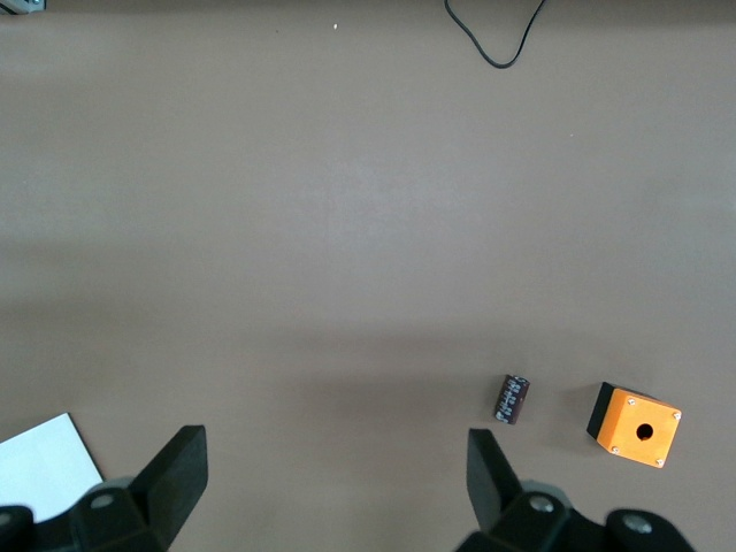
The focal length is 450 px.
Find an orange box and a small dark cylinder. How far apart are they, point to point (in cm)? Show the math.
Orange box: pixel (634, 424), depth: about 56.1 cm
Small dark cylinder: pixel (513, 398), depth: about 59.8 cm
Offset in the image plane: about 14.5 cm
Depth offset = 59.8 - 56.1 = 3.7 cm
Distance = sqrt(offset in the image plane^2 + depth offset^2) = sqrt(14.5^2 + 3.7^2) = 15.0 cm
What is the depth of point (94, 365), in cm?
63.8
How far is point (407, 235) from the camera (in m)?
0.61
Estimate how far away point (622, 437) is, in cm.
56.2
